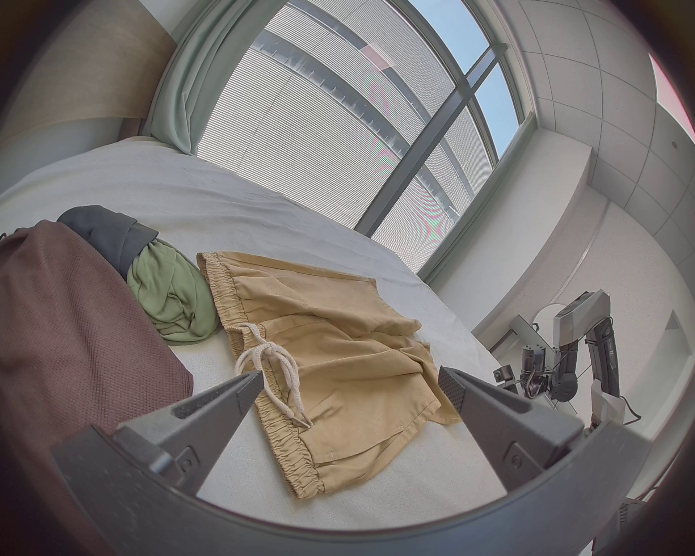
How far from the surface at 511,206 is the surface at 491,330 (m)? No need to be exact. Just about 1.56 meters.
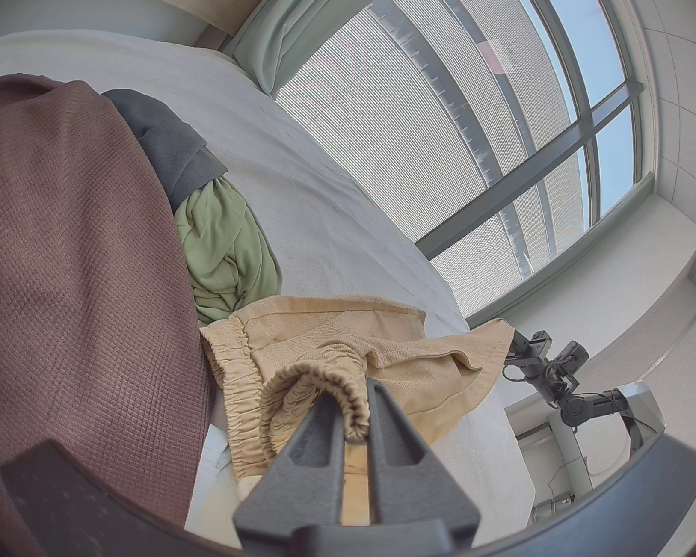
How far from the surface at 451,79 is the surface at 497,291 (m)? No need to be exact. Just about 1.78 meters.
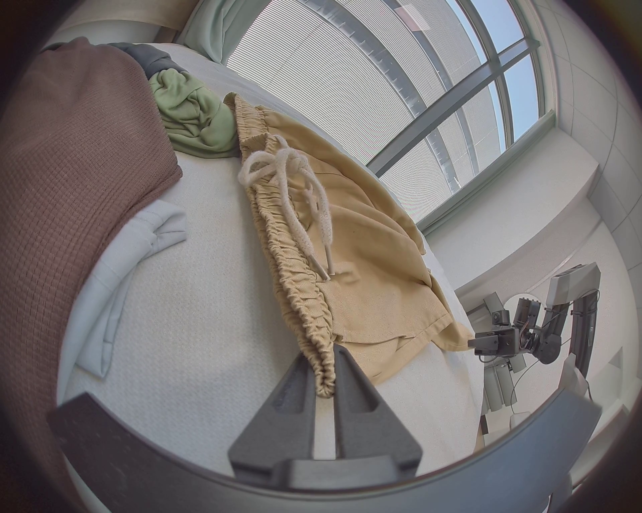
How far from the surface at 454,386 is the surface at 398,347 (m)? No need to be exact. Just about 0.21 meters.
